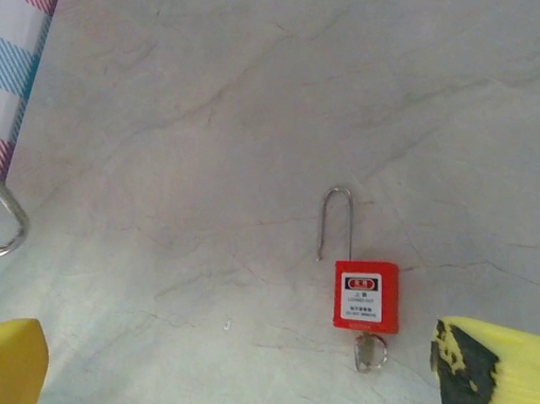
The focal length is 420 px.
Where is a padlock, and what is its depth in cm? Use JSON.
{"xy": [366, 284], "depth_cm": 27.4}
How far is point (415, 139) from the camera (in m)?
0.298
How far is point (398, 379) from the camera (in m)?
0.266
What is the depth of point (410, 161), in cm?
29.7
